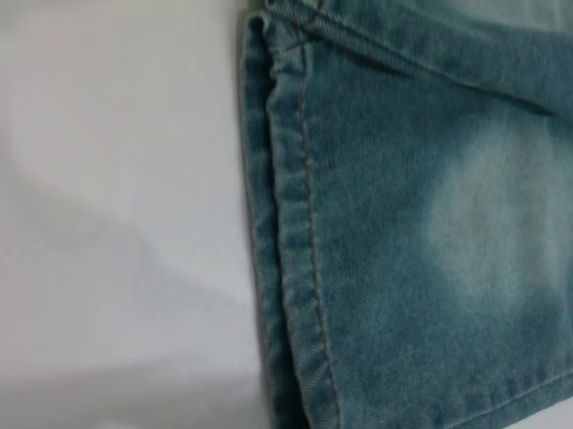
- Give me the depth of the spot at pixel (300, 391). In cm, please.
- 19.6 centimetres.
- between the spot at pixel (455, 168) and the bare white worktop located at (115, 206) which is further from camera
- The spot at pixel (455, 168).
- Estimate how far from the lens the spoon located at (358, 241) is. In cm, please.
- No spoon in view.
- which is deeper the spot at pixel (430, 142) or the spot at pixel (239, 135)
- The spot at pixel (430, 142).
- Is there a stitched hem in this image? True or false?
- True.
